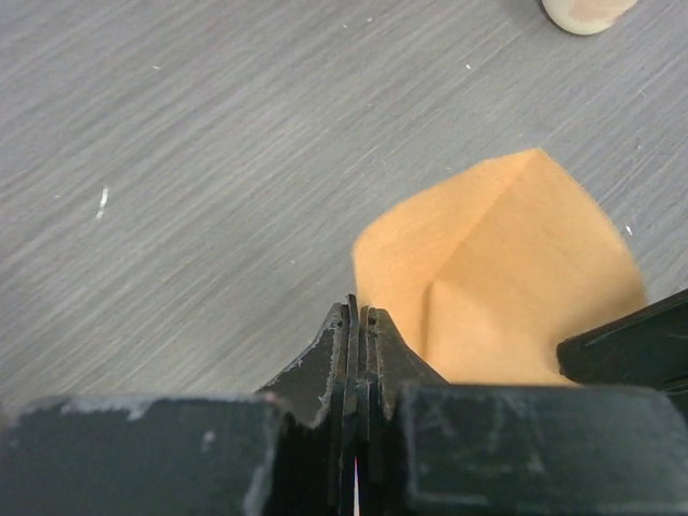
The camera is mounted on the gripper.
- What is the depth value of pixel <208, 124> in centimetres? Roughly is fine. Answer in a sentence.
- Its depth is about 37 cm.
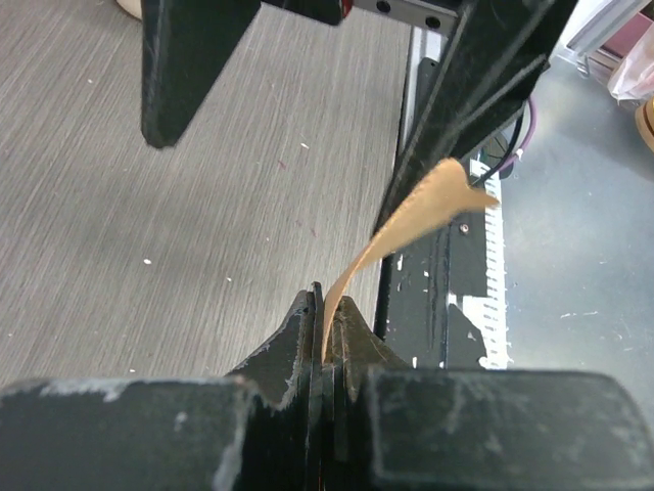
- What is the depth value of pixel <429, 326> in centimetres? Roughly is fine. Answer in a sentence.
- Its depth is about 40 cm.
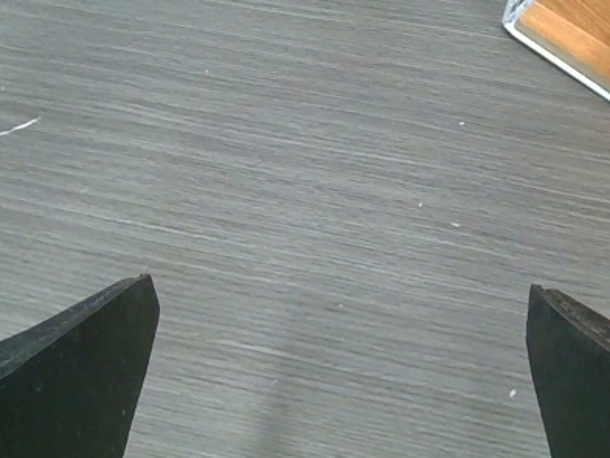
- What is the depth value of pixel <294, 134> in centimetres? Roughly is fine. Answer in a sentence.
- Its depth is about 38 cm.
